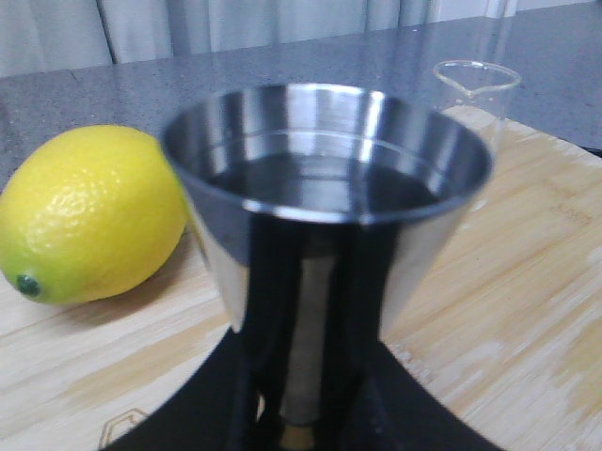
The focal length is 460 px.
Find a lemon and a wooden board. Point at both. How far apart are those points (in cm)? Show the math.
Lemon: at (92, 210), depth ≈ 16.2 cm
Wooden board: at (499, 333), depth ≈ 19.0 cm
Offset across the image ≈ 16.1 cm
Depth offset = 19.0 − 16.2 = 2.8 cm
Straight-line distance = √(offset across the image² + depth offset²) = √(16.1² + 2.8²) = 16.3 cm
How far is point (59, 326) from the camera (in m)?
0.18
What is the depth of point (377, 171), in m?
0.10
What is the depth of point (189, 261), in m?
0.22
